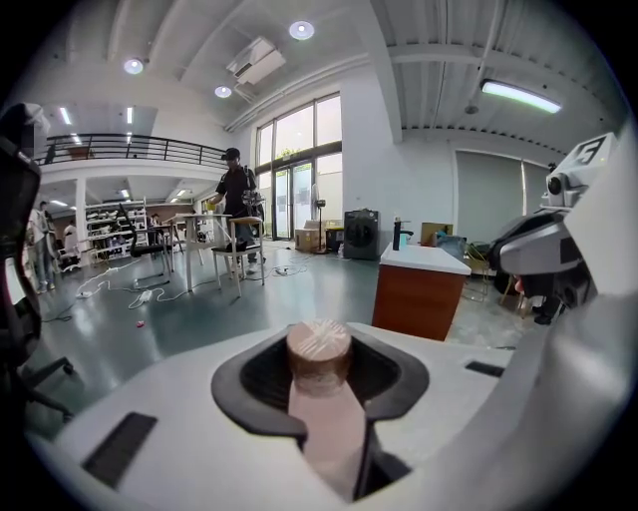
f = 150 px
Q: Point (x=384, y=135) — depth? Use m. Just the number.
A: 2.643
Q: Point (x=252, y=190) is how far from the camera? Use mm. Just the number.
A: 1714
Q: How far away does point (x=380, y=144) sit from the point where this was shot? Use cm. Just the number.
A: 274.1
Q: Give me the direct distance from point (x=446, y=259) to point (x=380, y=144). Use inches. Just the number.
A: 129.3
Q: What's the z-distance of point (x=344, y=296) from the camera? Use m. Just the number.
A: 1.271
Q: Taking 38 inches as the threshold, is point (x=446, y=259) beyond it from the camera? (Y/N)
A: N
